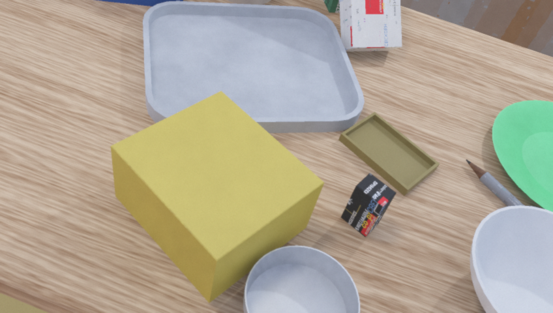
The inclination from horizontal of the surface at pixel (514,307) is 0°.
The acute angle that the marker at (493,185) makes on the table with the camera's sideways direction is 55°.
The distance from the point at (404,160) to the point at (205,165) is 0.265 meters.
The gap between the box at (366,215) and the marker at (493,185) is 0.153 meters.
